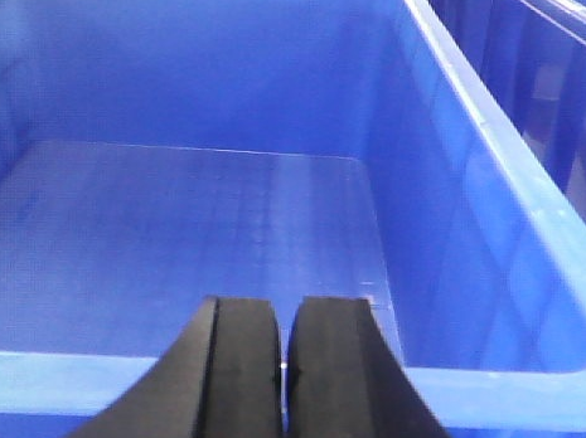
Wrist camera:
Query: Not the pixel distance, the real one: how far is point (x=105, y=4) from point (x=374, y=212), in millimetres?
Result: About 262 mm.
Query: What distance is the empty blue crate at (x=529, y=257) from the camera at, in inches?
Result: Estimated at 8.1 in.
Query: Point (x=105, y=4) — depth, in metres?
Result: Estimated at 0.471 m.
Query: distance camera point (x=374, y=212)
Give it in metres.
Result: I'd say 0.475 m.
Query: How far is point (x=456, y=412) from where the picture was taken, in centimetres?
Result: About 14.1 cm from the camera.
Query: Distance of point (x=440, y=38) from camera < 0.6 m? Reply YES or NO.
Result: YES
